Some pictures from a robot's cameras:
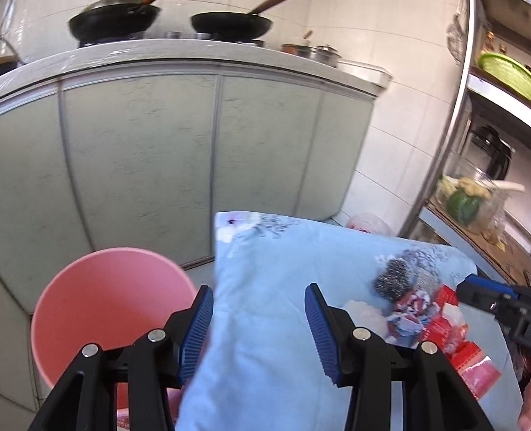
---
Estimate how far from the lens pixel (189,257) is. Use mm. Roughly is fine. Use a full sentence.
From where the picture was taken, pixel (189,257) is about 807 mm away.
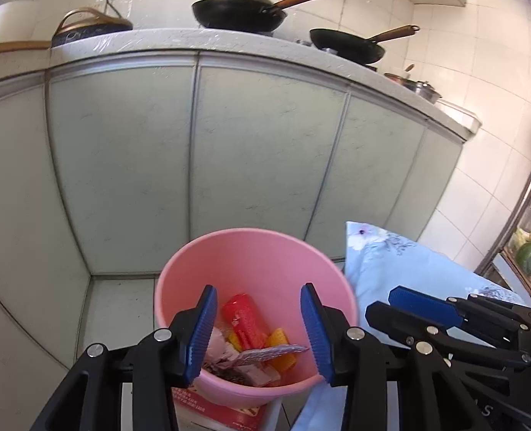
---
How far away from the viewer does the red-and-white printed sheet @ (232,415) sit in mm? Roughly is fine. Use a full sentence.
The distance between the camera and the red-and-white printed sheet @ (232,415) comes out to 283 mm.
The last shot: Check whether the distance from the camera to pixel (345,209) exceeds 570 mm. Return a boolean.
True
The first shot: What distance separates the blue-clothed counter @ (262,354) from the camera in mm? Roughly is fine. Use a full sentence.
Along the camera's viewing axis, the blue-clothed counter @ (262,354) is 211 mm out.
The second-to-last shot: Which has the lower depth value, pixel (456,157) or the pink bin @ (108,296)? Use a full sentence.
Of pixel (456,157) and the pink bin @ (108,296), the shallower in depth is the pink bin @ (108,296).
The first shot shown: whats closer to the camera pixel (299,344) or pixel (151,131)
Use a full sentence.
Between pixel (299,344) and pixel (151,131), the one that comes first in depth is pixel (299,344).
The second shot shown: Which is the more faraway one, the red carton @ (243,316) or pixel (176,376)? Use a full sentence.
Of the red carton @ (243,316) and pixel (176,376), the more remote from the camera is the red carton @ (243,316).
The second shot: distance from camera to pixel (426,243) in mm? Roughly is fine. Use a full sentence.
The depth of pixel (426,243) is 1076 mm.
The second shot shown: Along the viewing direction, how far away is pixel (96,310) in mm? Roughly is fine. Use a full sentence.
Pixel (96,310) lies at roughly 581 mm from the camera.
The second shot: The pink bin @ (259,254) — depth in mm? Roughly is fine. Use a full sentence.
Along the camera's viewing axis, the pink bin @ (259,254) is 344 mm out.
